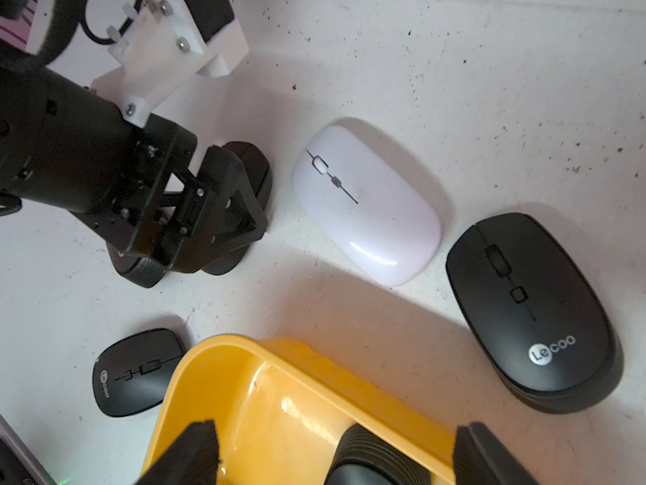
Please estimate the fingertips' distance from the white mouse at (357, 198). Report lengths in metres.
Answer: 0.148 metres
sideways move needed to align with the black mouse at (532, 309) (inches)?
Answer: Right: 3.6 inches
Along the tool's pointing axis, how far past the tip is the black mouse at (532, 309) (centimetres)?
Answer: 7.8 centimetres
